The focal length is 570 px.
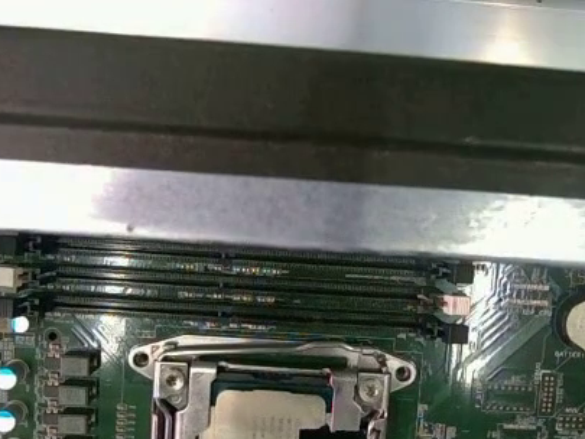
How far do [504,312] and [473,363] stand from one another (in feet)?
0.073

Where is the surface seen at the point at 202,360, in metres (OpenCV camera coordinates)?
(-0.032, 0.051, 0.204)

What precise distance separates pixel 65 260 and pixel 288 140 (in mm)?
170

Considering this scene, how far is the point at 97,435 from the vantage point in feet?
0.681

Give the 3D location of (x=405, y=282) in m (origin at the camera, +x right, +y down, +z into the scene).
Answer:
(0.041, 0.023, 0.206)

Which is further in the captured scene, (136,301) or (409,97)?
(136,301)

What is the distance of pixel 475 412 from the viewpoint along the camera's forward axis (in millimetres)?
211

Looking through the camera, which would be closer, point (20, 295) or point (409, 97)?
point (409, 97)

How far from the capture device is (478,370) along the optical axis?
211 millimetres

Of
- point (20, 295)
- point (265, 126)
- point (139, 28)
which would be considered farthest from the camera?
point (139, 28)

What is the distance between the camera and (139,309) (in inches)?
8.10

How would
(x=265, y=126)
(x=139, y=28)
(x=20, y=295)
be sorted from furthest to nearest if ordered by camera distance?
(x=139, y=28)
(x=20, y=295)
(x=265, y=126)

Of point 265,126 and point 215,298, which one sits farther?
point 215,298

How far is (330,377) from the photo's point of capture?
202 mm

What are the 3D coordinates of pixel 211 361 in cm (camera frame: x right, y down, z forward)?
(-2.9, 5.1, 20.4)

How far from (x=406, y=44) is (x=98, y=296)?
0.508 feet

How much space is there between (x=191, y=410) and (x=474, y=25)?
7.33 inches

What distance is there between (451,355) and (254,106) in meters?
0.179

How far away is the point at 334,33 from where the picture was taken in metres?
0.231

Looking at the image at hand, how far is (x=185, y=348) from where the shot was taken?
20.5 cm

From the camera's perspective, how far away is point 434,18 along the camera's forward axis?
232 mm

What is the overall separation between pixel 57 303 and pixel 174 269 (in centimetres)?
4.4

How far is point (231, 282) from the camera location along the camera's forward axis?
206 mm
